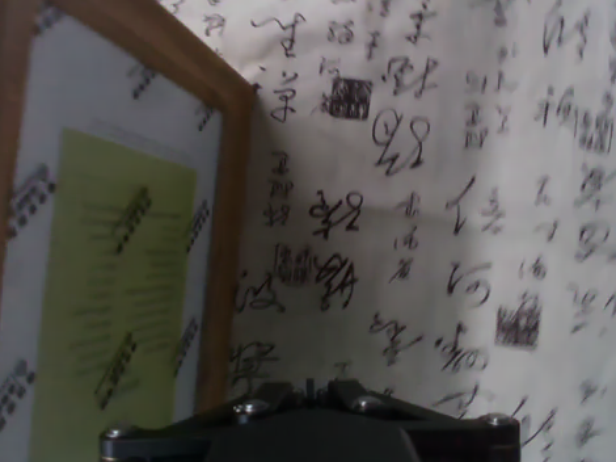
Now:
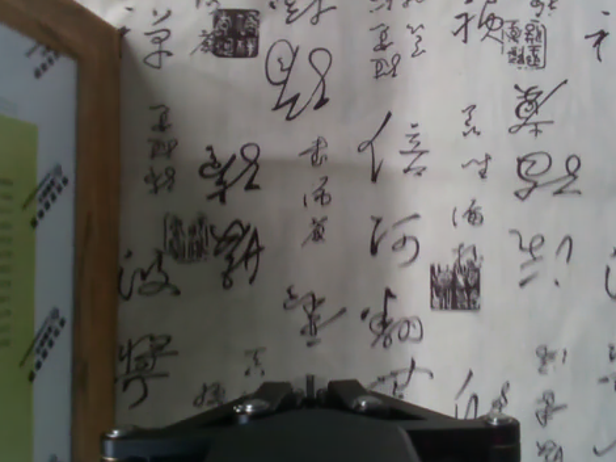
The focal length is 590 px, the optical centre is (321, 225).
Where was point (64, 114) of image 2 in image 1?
[212, 159]
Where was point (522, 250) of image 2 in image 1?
[576, 301]
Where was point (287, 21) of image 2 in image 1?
[395, 93]
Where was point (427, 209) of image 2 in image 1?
[500, 260]
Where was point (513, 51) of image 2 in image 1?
[583, 137]
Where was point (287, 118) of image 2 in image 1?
[387, 174]
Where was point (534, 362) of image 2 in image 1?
[577, 395]
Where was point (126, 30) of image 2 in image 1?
[258, 87]
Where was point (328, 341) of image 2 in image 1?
[405, 362]
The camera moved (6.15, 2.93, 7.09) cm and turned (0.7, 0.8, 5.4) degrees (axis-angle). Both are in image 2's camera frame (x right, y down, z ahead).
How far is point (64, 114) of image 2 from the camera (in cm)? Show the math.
In image 1: (212, 159)
Lens distortion: small
Corrected for the turn = (212, 159) rotated by (-0.7, -0.8, -5.4) degrees = (198, 177)
Parallax in x = 198 − 64 = 134 px
Pixels from centre = 198 − 321 = -123 px
Depth = (focal length × move right − pixels from centre × move ahead) ÷ parallax = (590 × 6.15 − (-123) × 7.09) ÷ 134 = (3628.5 − (-872.07)) ÷ 134 = 4500.57 ÷ 134 = 33.6 cm
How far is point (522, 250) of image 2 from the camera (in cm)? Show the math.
In image 1: (576, 301)
Lens distortion: small
Corrected for the turn = (576, 301) rotated by (-0.7, -0.8, -5.4) degrees = (573, 284)
Parallax in x = 573 − 522 = 51 px
Pixels from centre = 573 − 321 = 252 px
Depth = (focal length × move right − pixels from centre × move ahead) ÷ parallax = (590 × 6.15 − 252 × 7.09) ÷ 51 = (3628.5 − 1786.68) ÷ 51 = 1841.82 ÷ 51 = 36.1 cm
